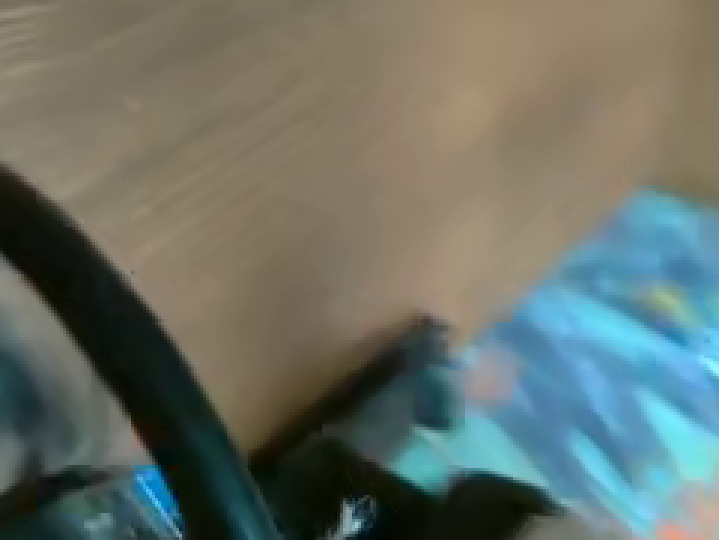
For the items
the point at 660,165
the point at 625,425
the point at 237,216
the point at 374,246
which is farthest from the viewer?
the point at 625,425

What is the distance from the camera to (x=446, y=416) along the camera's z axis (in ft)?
2.213

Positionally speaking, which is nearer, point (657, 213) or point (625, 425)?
point (657, 213)

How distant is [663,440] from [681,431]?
30mm

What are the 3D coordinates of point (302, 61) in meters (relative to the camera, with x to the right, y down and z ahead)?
(-0.028, -0.102, 0.470)

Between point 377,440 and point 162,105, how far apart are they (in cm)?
28.6

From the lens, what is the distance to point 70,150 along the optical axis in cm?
37.4

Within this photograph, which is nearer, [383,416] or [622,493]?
[383,416]

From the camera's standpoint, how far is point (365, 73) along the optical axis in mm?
515

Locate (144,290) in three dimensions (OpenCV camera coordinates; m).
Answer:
(-0.097, 0.009, 0.435)

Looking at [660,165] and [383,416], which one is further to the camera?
[660,165]

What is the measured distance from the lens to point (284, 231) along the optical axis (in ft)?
1.657

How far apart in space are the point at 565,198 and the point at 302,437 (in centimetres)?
33.8

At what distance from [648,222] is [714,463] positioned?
300 millimetres

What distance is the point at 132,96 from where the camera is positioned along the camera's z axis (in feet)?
1.284

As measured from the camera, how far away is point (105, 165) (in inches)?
15.42

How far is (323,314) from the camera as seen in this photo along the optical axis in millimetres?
562

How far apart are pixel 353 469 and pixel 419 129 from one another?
0.659 feet

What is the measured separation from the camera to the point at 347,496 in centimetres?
50.6

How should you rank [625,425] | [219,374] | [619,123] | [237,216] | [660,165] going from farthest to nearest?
1. [625,425]
2. [660,165]
3. [619,123]
4. [219,374]
5. [237,216]

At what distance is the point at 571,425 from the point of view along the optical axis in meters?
1.206

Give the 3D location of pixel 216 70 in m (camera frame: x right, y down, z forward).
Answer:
(-0.064, -0.088, 0.425)

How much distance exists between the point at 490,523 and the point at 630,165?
52.6 centimetres
